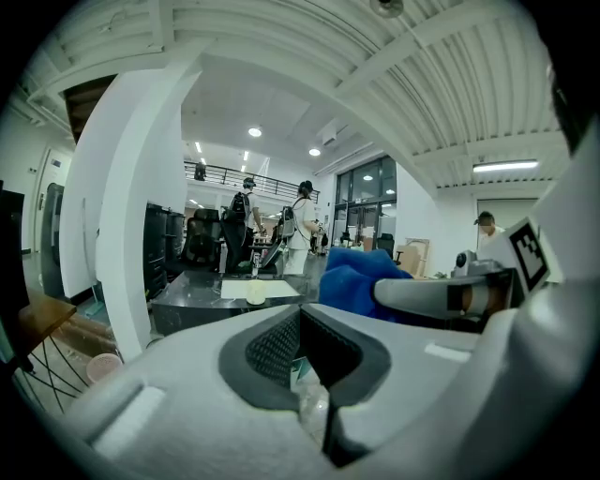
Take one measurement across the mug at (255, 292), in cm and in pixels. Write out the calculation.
True size ≈ 11.6 cm
Edge pixels: (255, 279), (255, 305)
Size in the image = 305 − 279 = 26 px
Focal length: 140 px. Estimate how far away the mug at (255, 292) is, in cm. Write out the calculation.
Depth = focal length × true size / size in the image = 140 × 11.6 / 26 = 62.5 cm
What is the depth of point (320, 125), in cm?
470.7
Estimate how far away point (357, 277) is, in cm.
12.7
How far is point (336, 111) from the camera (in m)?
1.274
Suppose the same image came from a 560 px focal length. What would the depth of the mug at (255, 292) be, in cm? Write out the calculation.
Depth = focal length × true size / size in the image = 560 × 11.6 / 26 = 249.8 cm
